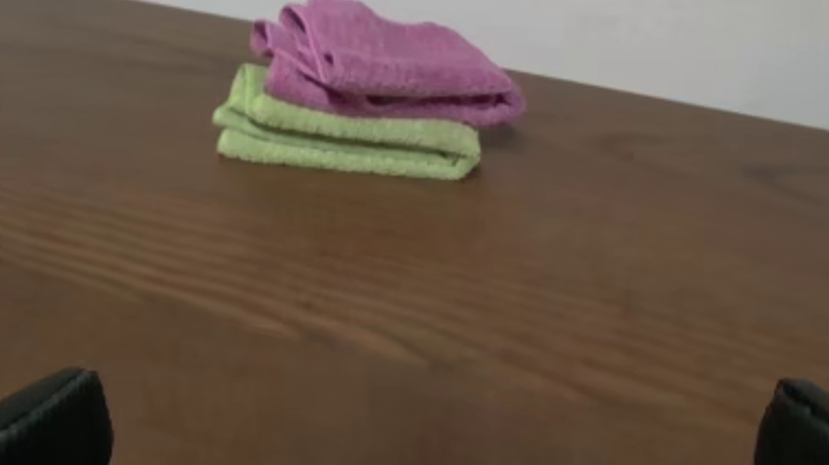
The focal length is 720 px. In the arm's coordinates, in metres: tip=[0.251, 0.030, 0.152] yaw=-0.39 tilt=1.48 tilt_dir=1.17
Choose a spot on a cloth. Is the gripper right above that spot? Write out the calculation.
Cloth: at (284, 134)
Spot straight below the gripper: below the image
Gap right in the image ≈ -0.070 m
Gap up in the image ≈ 0.318 m
Image right, in the arm's axes = (cos(yaw), sin(yaw)) = (cos(-0.39), sin(-0.39)) = (0.925, -0.380)
Image up, in the arm's axes = (-sin(yaw), cos(yaw)) = (0.380, 0.925)
Move = gap right * image right + gap up * image up = -0.070 * (0.925, -0.380) + 0.318 * (0.380, 0.925) = (0.056, 0.321) m
New position = tip + move = (0.251, 0.030) + (0.056, 0.321) = (0.307, 0.351) m
Distance to move = sqrt(0.056^2 + 0.321^2) = 0.326 m
Lined up (within 0.02 m)? 0.326 >= 0.02, so no
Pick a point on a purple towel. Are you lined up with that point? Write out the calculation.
Purple towel: at (362, 66)
Spot straight below the gripper: below the image
Gap right in the image ≈ -0.027 m
Gap up in the image ≈ 0.323 m
Image right, in the arm's axes = (cos(yaw), sin(yaw)) = (cos(-0.39), sin(-0.39)) = (0.925, -0.380)
Image up, in the arm's axes = (-sin(yaw), cos(yaw)) = (0.380, 0.925)
Move = gap right * image right + gap up * image up = -0.027 * (0.925, -0.380) + 0.323 * (0.380, 0.925) = (0.098, 0.309) m
New position = tip + move = (0.251, 0.030) + (0.098, 0.309) = (0.349, 0.339) m
Distance to move = sqrt(0.098^2 + 0.309^2) = 0.324 m
Lined up (within 0.02 m)? 0.324 >= 0.02, so no
